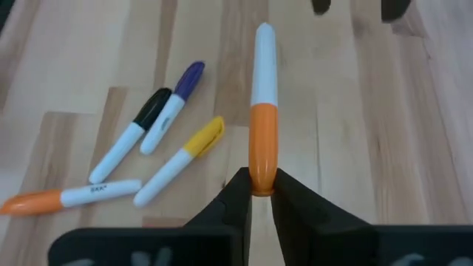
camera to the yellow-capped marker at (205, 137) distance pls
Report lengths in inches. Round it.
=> It's 7 in away.
